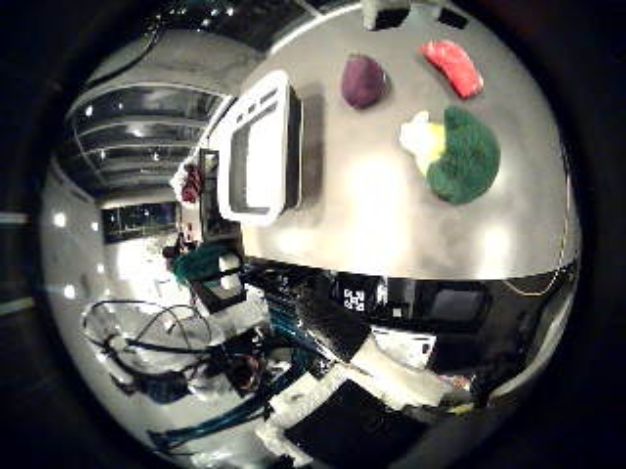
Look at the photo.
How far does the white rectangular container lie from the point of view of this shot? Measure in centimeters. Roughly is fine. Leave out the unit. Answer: 43
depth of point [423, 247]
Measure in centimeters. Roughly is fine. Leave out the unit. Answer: 23
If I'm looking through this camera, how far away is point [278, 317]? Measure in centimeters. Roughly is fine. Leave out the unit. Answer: 44
